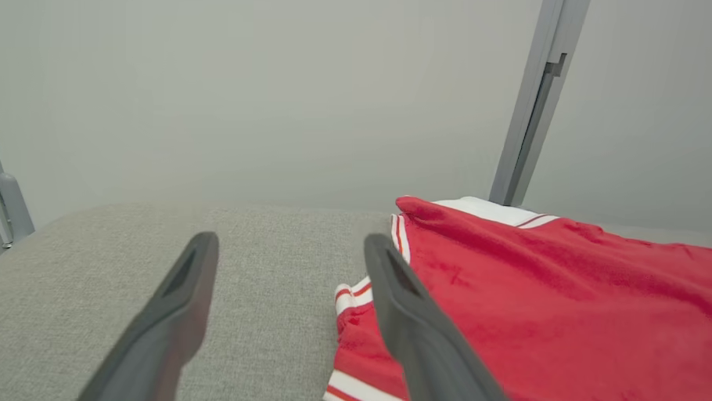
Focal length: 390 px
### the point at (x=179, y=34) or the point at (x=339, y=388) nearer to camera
point at (x=339, y=388)

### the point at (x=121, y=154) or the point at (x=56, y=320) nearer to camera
point at (x=56, y=320)

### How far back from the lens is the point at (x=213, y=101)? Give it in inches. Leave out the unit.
25.2

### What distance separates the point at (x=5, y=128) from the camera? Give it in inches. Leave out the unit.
25.7

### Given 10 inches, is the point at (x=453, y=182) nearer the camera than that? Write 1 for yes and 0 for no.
0

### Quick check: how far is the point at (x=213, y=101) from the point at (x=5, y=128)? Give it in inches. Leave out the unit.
17.3

